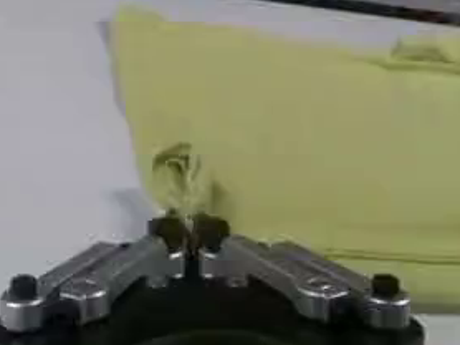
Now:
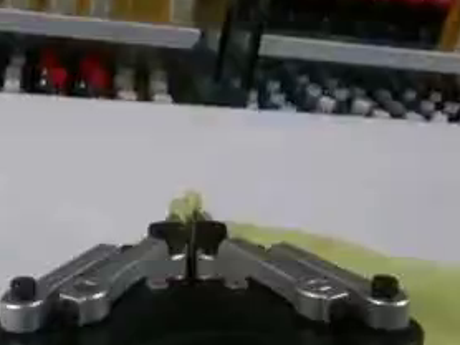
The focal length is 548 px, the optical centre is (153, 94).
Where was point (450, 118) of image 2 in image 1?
hidden
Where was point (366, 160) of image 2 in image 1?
[280, 30]
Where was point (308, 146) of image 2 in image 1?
[228, 17]
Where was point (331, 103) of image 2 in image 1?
hidden
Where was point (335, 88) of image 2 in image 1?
hidden
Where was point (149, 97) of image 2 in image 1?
hidden
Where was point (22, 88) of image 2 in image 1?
out of view
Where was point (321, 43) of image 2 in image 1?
out of view
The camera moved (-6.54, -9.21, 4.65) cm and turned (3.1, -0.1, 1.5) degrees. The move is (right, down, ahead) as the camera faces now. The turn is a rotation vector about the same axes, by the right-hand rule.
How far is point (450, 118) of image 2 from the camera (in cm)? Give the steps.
Same point in image 1: hidden, so can't triangulate
Depth ≈ 125.0 cm
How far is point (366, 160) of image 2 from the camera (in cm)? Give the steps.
Same point in image 1: (280, 30)
Lens distortion: small
Without the rotation = (280, 30) rotated by (-3.1, 0.1, -1.5) degrees = (279, 57)
Disparity in y = 57 - 160 = -103 px
Pixels from centre = 57 - 94 = -37 px
Depth = (focal length * move down - pixels from centre * move ahead) / disparity = (548 * (-9.21) - (-37) * 4.65) / (-103) = (-5047.08 - (-172.05)) / (-103) = -4875.03 / (-103) = 47.3 cm
